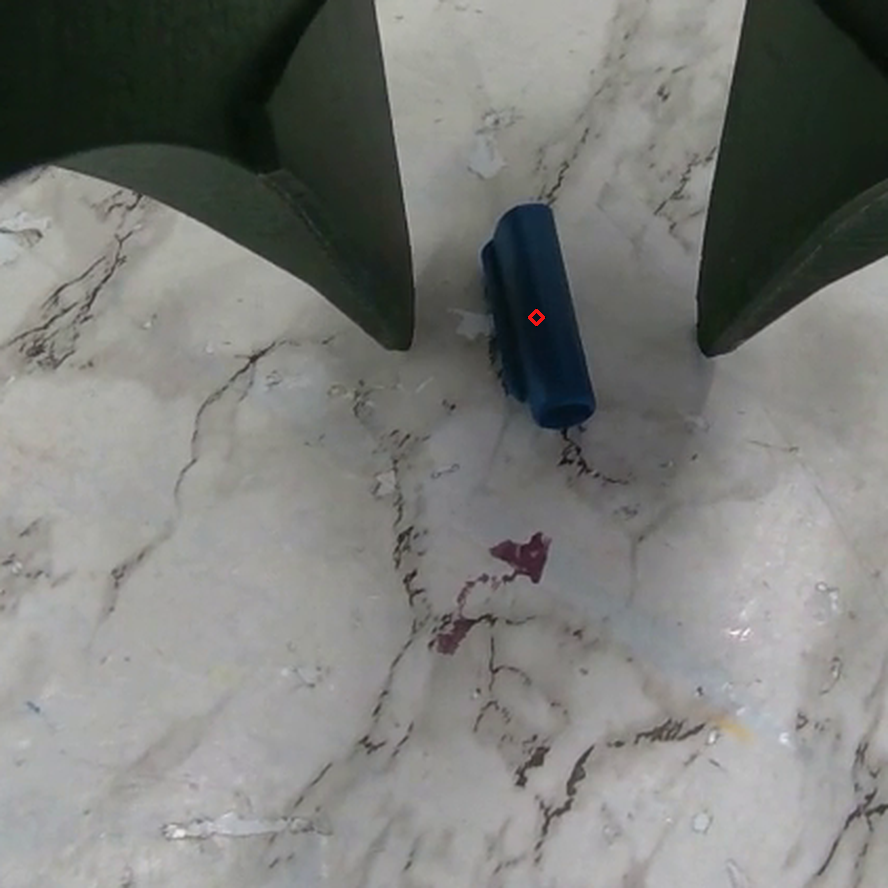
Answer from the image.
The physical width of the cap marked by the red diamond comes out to 1.6 cm.
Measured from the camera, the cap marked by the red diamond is 14.4 cm away.
